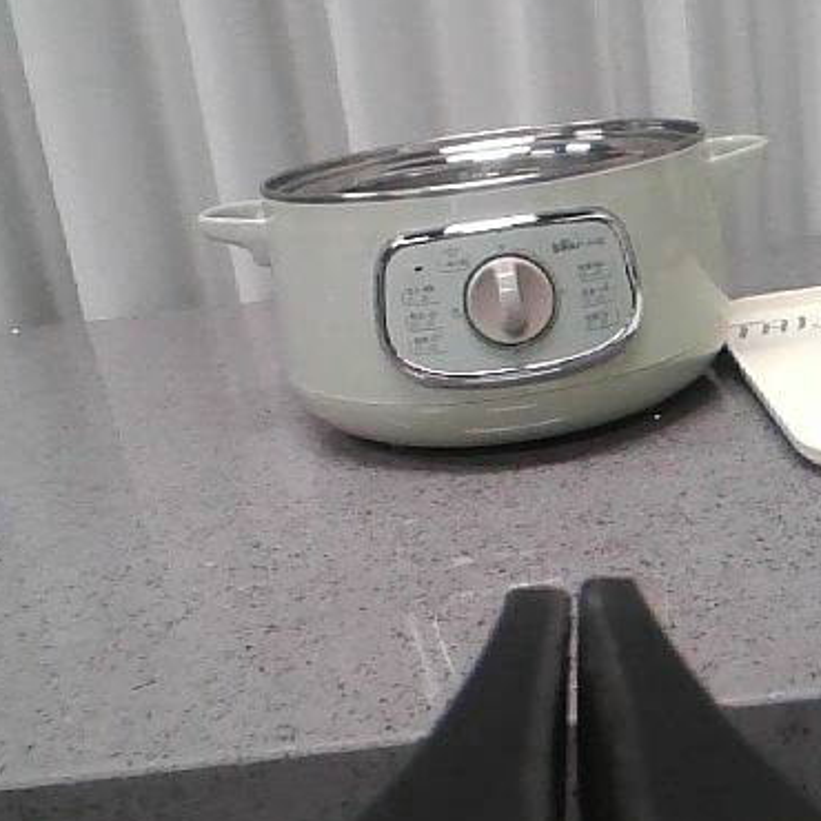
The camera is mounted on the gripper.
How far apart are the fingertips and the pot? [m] That's about 0.361 m.
